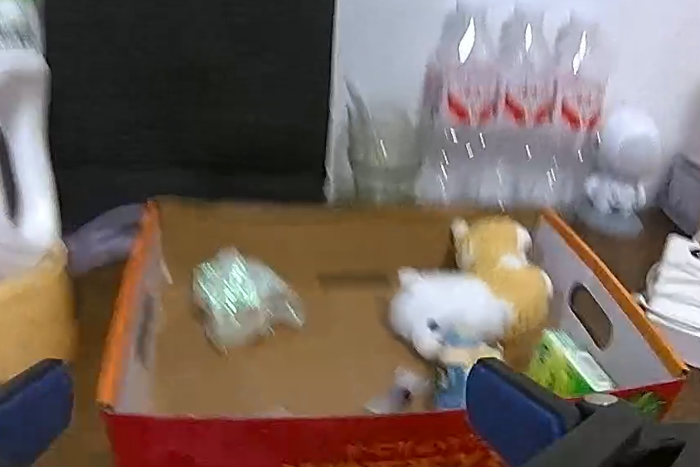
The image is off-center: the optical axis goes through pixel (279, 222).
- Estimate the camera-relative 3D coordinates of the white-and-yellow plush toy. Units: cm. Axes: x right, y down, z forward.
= [14.2, 6.4, 41.4]
